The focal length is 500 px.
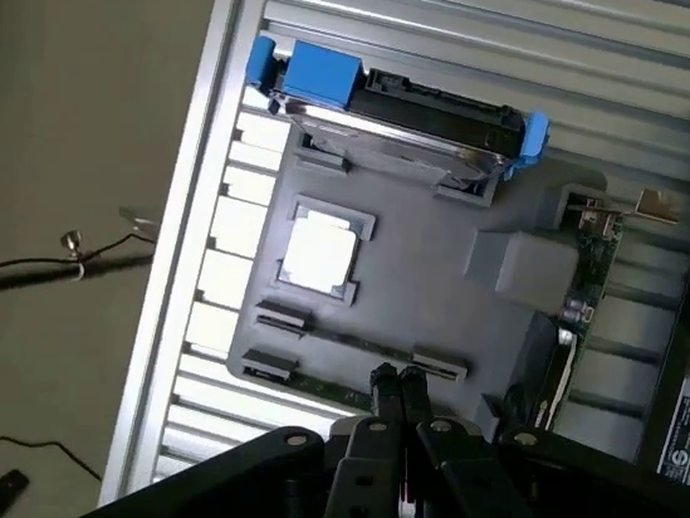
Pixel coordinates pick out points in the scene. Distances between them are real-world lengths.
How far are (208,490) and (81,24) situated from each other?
148.0cm

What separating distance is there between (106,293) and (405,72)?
115.0 centimetres

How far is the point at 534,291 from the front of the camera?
195 millimetres

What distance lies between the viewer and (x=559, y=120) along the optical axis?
0.328 metres

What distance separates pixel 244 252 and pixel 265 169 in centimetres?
6.1

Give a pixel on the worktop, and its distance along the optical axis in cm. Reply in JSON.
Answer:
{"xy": [461, 18], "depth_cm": 33.2}

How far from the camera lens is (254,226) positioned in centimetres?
35.3

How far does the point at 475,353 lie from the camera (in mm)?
332

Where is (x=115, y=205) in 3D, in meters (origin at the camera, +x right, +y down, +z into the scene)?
(-0.584, -0.136, 1.266)

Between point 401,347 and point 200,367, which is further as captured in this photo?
point 200,367

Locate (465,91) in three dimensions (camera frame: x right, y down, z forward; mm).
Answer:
(83, -115, 334)

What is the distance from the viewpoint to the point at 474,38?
33.1cm

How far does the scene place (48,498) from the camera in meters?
1.314

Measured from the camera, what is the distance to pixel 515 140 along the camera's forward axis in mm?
181

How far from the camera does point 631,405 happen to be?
33.4 centimetres

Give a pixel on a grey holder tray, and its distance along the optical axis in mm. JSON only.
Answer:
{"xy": [424, 282], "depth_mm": 333}

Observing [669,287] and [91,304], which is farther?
[91,304]

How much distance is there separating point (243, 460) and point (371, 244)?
0.248 metres

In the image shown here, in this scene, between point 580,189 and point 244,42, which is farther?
point 244,42
